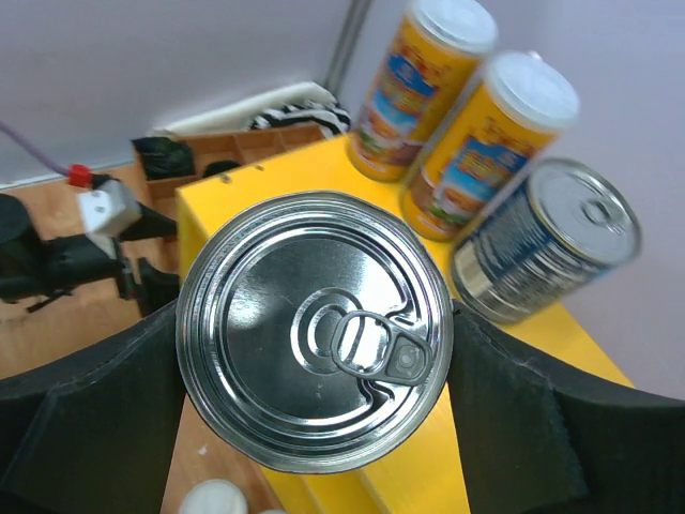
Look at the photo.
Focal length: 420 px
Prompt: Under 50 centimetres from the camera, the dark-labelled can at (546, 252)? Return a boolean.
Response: true

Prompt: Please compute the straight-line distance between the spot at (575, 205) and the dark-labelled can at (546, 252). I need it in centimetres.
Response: ~4.5 centimetres

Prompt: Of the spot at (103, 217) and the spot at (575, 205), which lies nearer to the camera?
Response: the spot at (575, 205)

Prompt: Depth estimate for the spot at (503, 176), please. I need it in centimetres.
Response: ~29.5 centimetres

